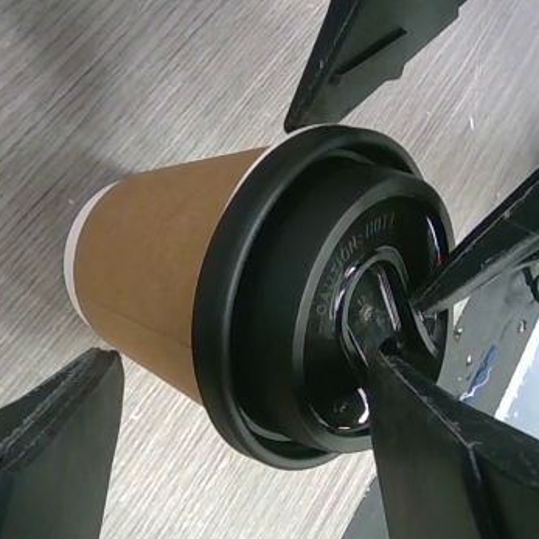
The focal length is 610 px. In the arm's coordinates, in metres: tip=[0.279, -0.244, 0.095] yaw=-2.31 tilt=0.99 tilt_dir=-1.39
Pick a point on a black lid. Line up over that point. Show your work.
Black lid: at (302, 317)
Where the gripper would land: (241, 363)
Offset right in the image ~ -0.004 m
Offset up in the image ~ 0.015 m
Image right, in the arm's axes = (cos(yaw), sin(yaw)) = (cos(-2.31), sin(-2.31)) = (-0.674, -0.739)
Image up, in the arm's axes = (-sin(yaw), cos(yaw)) = (0.739, -0.674)
Move = offset right * image right + offset up * image up = -0.004 * (-0.674, -0.739) + 0.015 * (0.739, -0.674) = (0.014, -0.007) m
New position = tip + move = (0.279, -0.244) + (0.014, -0.007) = (0.293, -0.251) m
Length of the move = sqrt(0.014**2 + (-0.007)**2) = 0.016 m
Lined up before moving (within 0.02 m)? 0.016 < 0.02, so yes
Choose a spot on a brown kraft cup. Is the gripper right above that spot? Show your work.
Brown kraft cup: at (153, 277)
Where the gripper would land: (241, 363)
Offset right in the image ~ -0.010 m
Offset up in the image ~ 0.020 m
Image right, in the arm's axes = (cos(yaw), sin(yaw)) = (cos(-2.31), sin(-2.31)) = (-0.674, -0.739)
Image up, in the arm's axes = (-sin(yaw), cos(yaw)) = (0.739, -0.674)
Move = offset right * image right + offset up * image up = -0.010 * (-0.674, -0.739) + 0.020 * (0.739, -0.674) = (0.022, -0.006) m
New position = tip + move = (0.279, -0.244) + (0.022, -0.006) = (0.301, -0.250) m
Length of the move = sqrt(0.022**2 + (-0.006)**2) = 0.023 m
Lined up (within 0.02 m)? 0.023 >= 0.02, so no
